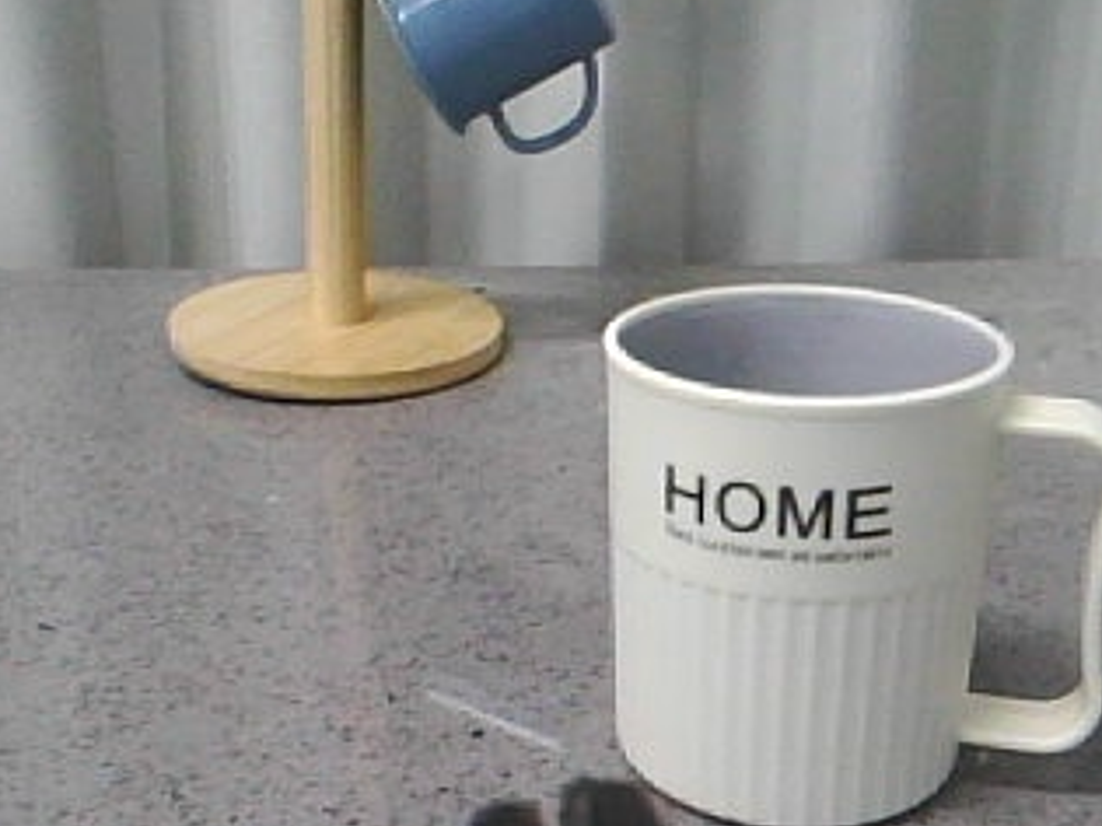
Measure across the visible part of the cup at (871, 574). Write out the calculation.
Physical span: about 11.6 cm
Edges: (866, 293), (877, 821)
Span in pixels = sqrt((877 - 866)^2 + (821 - 293)^2) = 528 px
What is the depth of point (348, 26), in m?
0.608
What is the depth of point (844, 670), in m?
0.341
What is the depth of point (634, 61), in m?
0.784
